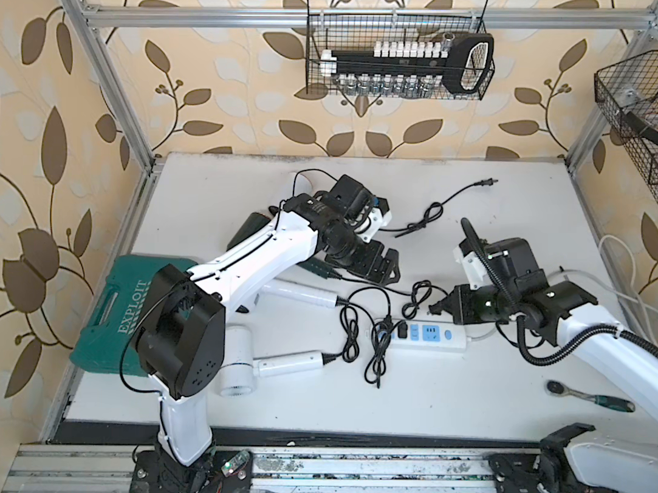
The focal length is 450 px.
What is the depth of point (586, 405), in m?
0.83
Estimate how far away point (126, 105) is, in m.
1.12
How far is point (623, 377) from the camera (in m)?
0.50
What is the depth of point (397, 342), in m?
0.88
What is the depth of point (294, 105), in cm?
113.1
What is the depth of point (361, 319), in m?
0.93
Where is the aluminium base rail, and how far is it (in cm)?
(37, 474), 77.1 cm
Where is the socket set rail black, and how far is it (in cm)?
(462, 61), 84.9 cm
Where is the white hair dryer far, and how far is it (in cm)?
(434, 211), 111.0 cm
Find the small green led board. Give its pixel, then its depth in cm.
(235, 462), 75.8 cm
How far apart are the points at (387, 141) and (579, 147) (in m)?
0.51
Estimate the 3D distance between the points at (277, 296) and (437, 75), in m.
0.56
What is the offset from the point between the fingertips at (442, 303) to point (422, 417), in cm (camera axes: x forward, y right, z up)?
-4.2, -4.6, -19.7
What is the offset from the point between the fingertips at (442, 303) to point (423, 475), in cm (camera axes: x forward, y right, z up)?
-8.6, -5.3, -27.5
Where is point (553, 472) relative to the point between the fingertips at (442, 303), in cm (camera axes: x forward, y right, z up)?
-19.2, 11.5, -20.6
